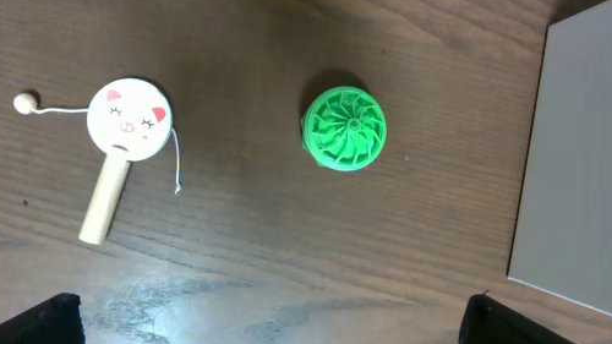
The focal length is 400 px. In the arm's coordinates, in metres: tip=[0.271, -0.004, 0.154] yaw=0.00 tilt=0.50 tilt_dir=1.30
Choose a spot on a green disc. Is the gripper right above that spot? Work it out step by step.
Green disc: at (343, 121)
Where the gripper would land: (227, 233)
Error right in the picture ≈ 0.067 m
Error up in the picture ≈ 0.070 m
Picture right, in the arm's axes = (cos(yaw), sin(yaw)) = (cos(0.00), sin(0.00)) = (1.000, 0.000)
Picture up, in the arm's axes = (-sin(yaw), cos(yaw)) = (0.000, 1.000)
Move = error right * picture right + error up * picture up = 0.067 * (1.000, 0.000) + 0.070 * (0.000, 1.000) = (0.067, 0.070) m
Target = tip + move = (0.271, -0.004) + (0.067, 0.070) = (0.338, 0.066) m
Distance to move = sqrt(0.067^2 + 0.070^2) = 0.097 m
Lined up (within 0.02 m)? 0.097 >= 0.02, so no
